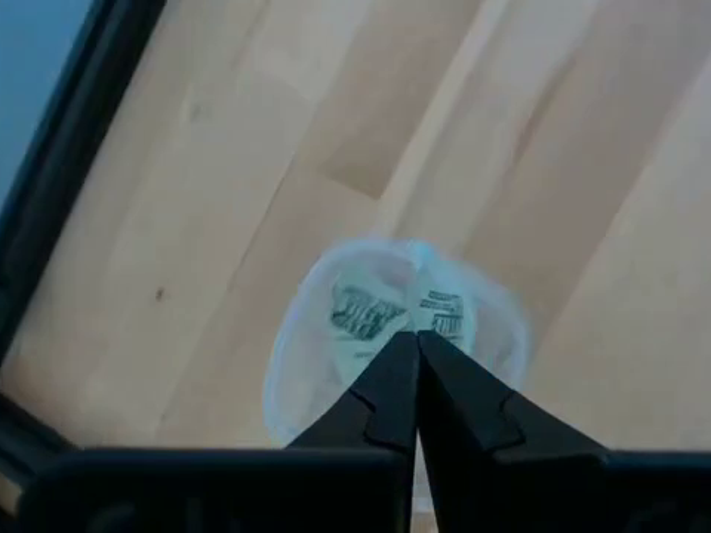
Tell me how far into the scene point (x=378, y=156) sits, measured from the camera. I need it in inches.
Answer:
9.1 in
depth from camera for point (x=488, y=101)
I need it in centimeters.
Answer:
21.9 cm
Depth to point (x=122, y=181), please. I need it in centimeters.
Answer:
26.9 cm
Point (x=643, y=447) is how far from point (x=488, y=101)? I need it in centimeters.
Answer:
16.7 cm
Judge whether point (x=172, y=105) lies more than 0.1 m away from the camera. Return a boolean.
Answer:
true
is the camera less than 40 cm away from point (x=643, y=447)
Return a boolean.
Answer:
true
